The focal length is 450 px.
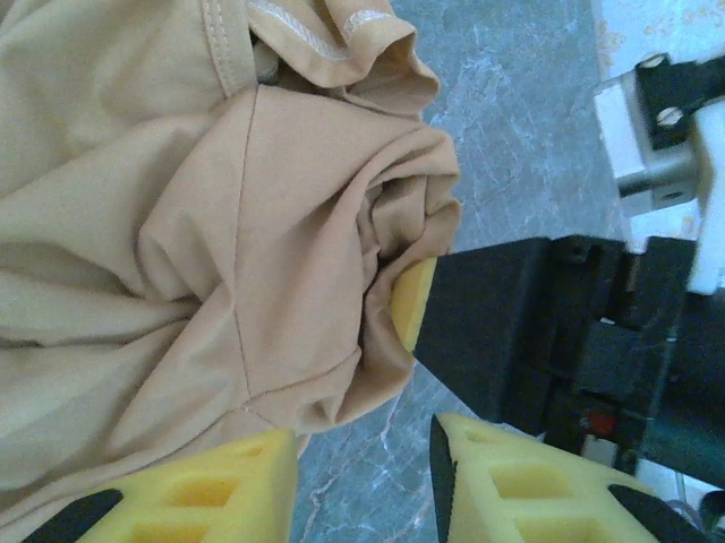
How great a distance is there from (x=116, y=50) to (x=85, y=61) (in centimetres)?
1.0

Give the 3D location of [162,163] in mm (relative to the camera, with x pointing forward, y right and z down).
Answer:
(138, -60, -34)

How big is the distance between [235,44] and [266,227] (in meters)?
0.058

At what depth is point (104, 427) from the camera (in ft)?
0.470

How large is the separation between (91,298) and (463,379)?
0.393ft

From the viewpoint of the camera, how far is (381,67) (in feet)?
0.552

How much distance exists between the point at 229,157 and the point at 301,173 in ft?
0.080

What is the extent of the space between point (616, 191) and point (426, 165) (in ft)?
1.102

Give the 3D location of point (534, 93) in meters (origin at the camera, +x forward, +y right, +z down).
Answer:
(0.320, 0.128, -0.130)

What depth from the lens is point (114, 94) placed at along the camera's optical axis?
141 mm

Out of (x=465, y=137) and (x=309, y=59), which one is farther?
(x=465, y=137)

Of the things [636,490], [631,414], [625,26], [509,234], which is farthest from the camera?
[625,26]

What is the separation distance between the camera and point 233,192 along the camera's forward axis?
0.139 meters

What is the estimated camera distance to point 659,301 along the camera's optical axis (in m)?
0.101

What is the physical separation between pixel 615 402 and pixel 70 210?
15.5 cm

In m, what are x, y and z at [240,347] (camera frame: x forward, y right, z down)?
(0.150, -0.039, 0.025)

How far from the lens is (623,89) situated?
137 mm

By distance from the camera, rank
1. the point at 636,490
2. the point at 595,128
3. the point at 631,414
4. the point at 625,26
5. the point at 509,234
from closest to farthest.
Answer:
1. the point at 636,490
2. the point at 631,414
3. the point at 509,234
4. the point at 595,128
5. the point at 625,26

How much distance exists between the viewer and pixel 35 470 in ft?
0.446

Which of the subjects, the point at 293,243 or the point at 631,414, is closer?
the point at 631,414

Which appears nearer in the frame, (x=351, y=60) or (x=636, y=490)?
(x=636, y=490)

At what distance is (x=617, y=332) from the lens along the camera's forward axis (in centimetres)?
10.5

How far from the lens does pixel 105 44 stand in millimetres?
137
